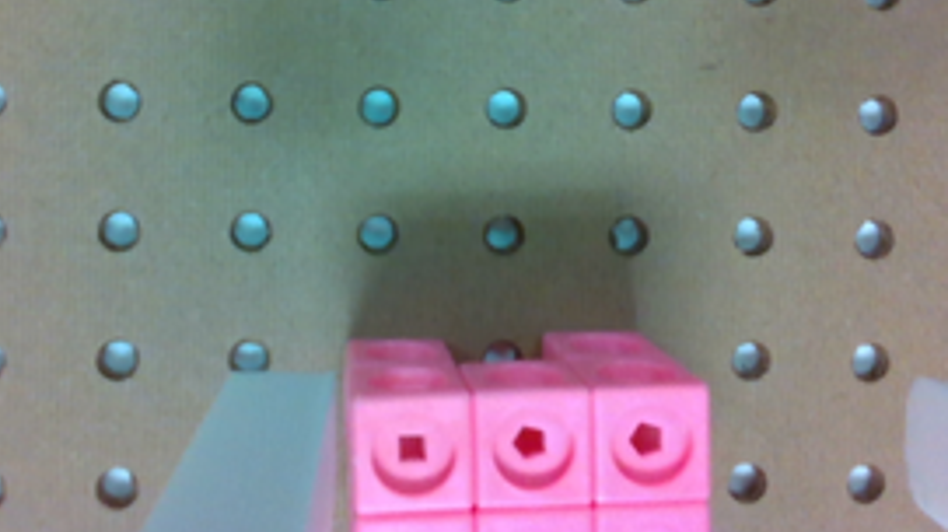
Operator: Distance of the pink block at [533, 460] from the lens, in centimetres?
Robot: From the viewpoint of this photo, the pink block at [533, 460] is 18.0 cm away.
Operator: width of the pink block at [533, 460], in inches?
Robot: The width of the pink block at [533, 460] is 0.7 in.
